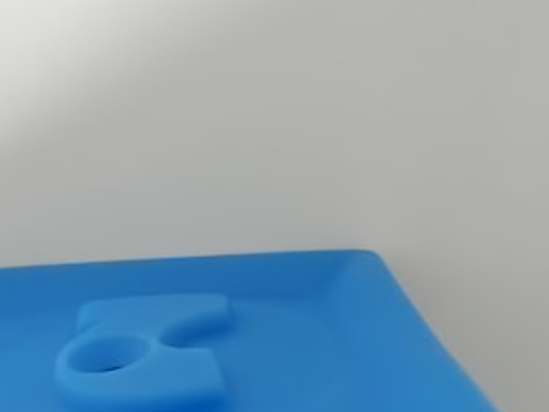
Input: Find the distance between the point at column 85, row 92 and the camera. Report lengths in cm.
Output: 11.5 cm
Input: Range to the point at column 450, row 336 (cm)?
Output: 12.6 cm
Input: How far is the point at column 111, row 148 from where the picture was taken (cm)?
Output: 11.7 cm
